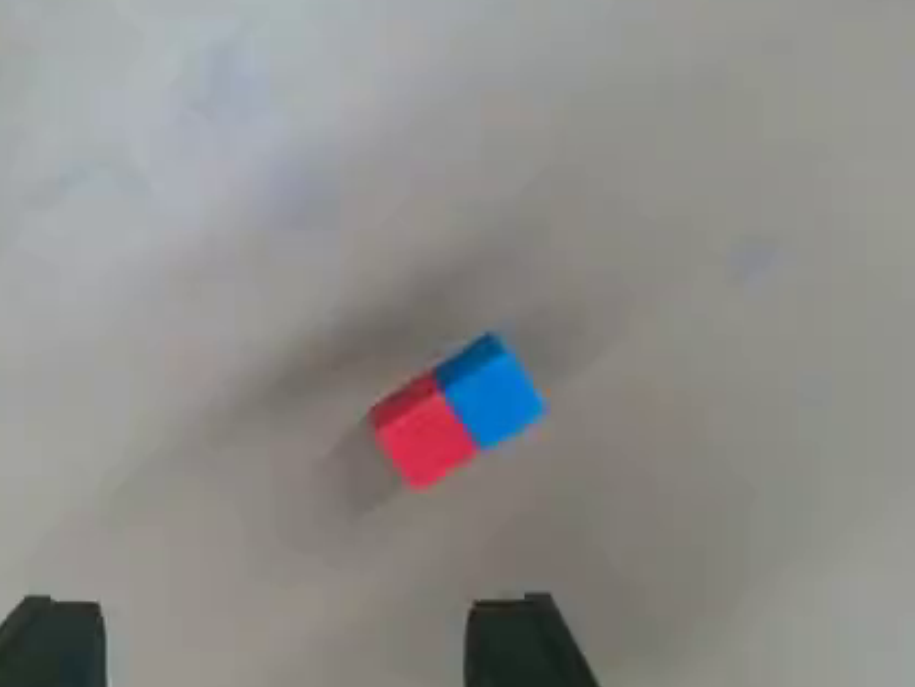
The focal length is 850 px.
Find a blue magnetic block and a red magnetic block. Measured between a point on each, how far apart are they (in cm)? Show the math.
Blue magnetic block: pixel (494, 389), depth ~ 37.5 cm
Red magnetic block: pixel (418, 431), depth ~ 37.4 cm
Gap in the image plane ~ 3.9 cm
Depth gap = 37.5 - 37.4 = 0.1 cm
Total distance = sqrt(gap in the image plane**2 + depth gap**2) = sqrt(3.9**2 + 0.1**2) = 3.9 cm
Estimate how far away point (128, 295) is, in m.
0.390
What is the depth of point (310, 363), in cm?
40.3
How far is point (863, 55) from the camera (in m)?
0.390
